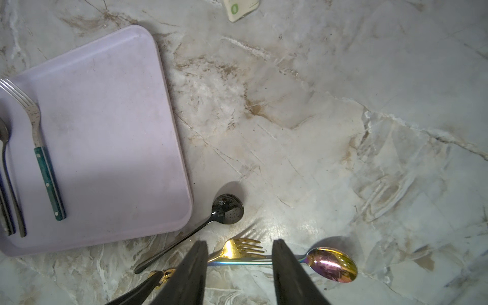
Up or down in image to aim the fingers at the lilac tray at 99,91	up
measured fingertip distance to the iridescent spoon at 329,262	16.5 cm
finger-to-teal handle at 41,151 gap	36.6 cm
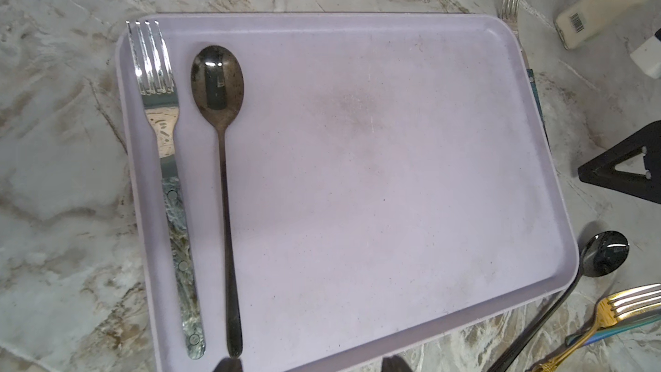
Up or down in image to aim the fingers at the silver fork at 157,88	up
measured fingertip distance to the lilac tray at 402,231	18.3 cm
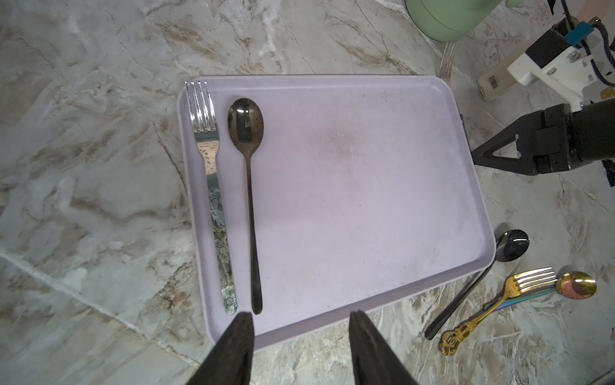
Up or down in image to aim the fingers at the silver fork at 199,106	up
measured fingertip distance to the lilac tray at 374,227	18.9 cm
